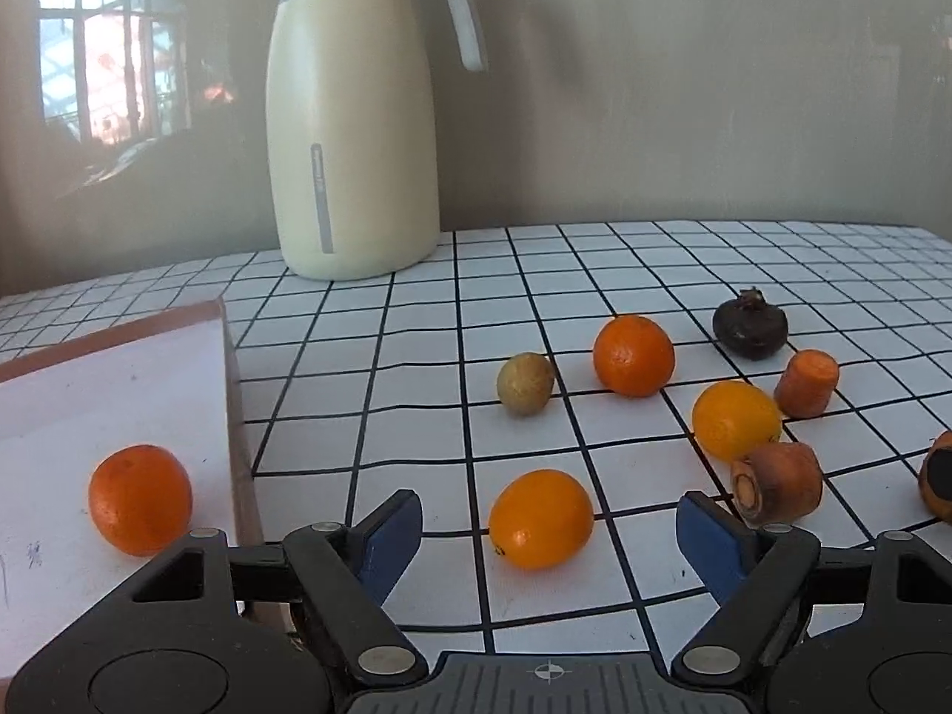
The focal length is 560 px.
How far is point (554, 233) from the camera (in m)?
0.49
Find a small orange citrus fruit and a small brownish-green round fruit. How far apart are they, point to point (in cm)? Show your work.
Small orange citrus fruit: at (541, 519), depth: about 16.7 cm
Small brownish-green round fruit: at (525, 382), depth: about 24.2 cm
Difference across the image: about 4.1 cm
Depth difference = 24.2 - 16.7 = 7.5 cm
Straight-line distance = sqrt(difference across the image^2 + depth difference^2) = sqrt(4.1^2 + 7.5^2) = 8.5 cm
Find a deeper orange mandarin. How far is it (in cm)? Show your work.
Position in the image: (634, 356)
Opposite edges: (596, 338), (671, 376)
Span in pixels = sqrt((671 - 596)^2 + (376 - 338)^2) = 84 px
Actual span: about 4.0 cm
Depth = focal length * actual span / span in pixels = 560 * 4.0 / 84 = 26.7 cm
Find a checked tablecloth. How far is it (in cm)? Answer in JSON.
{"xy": [884, 286], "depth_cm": 40.7}
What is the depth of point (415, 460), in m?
0.23
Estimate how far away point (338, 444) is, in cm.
23.2
